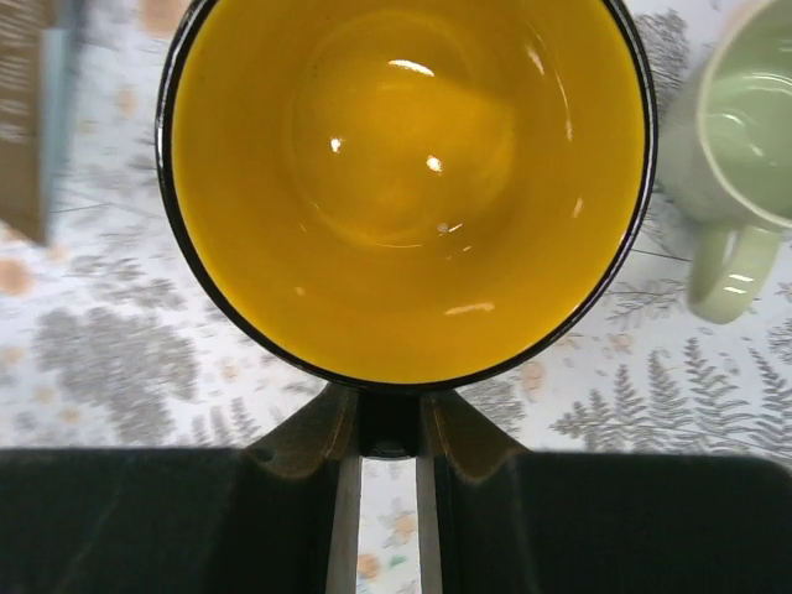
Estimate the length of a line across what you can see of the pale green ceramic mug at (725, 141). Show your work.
True size ≈ 10.3 cm
Edges: (725, 36), (725, 322)
Size in pixels = 322 - 36 = 286 px
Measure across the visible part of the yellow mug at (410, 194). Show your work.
True size ≈ 8.9 cm
Edges: (163, 194), (649, 194)
Size in pixels = 649 - 163 = 486 px
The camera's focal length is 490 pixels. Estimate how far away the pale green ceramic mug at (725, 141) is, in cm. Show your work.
Distance = focal length × true size / size in pixels = 490 × 10.3 / 286 = 17.6 cm
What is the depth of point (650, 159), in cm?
8.8
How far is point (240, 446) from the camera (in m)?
0.344
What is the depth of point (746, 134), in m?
0.241
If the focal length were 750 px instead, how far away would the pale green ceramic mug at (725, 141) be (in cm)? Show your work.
Distance = focal length × true size / size in pixels = 750 × 10.3 / 286 = 27.0 cm
